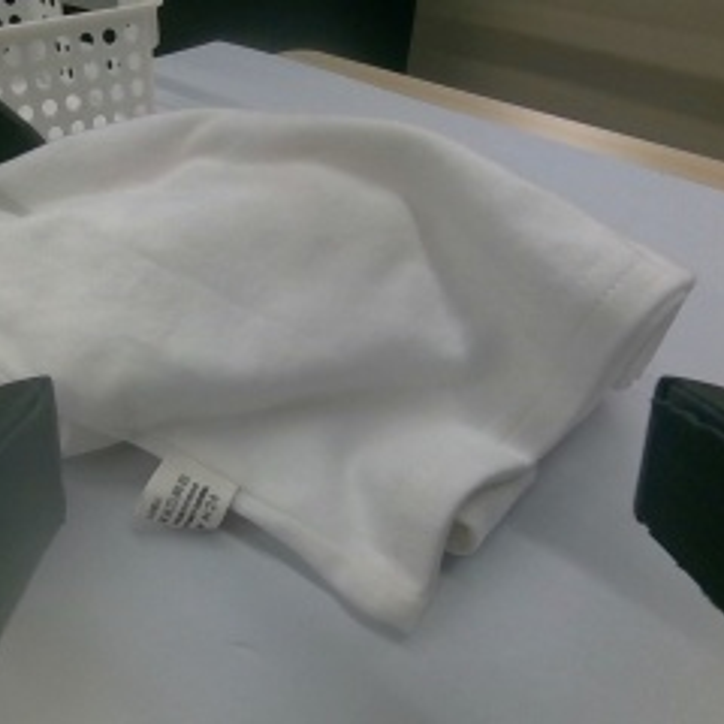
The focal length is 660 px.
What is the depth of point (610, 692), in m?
0.146
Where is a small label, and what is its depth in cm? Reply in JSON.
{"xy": [188, 496], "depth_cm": 18.1}
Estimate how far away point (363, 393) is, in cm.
18.7
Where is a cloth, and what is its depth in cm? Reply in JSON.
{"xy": [254, 303], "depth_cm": 18.3}
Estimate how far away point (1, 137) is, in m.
0.236
